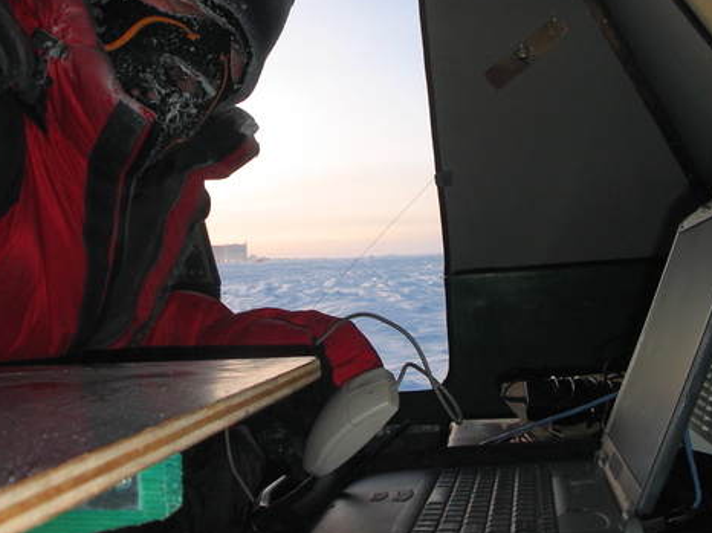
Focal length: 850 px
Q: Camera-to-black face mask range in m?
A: 1.04 m.
